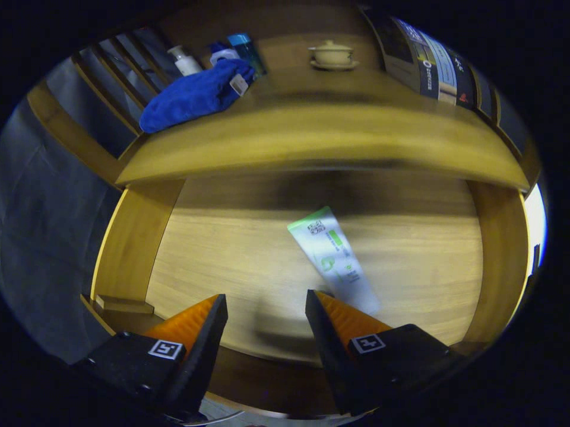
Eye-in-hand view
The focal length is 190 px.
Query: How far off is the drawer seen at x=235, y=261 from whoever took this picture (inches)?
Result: 9.9
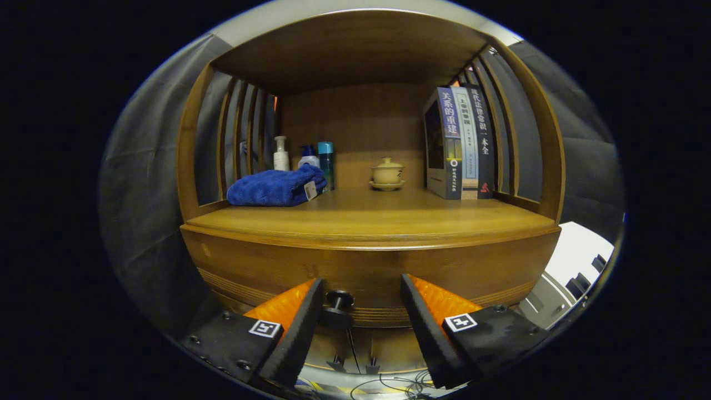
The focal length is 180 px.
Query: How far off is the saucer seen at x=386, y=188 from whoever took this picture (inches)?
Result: 16.5
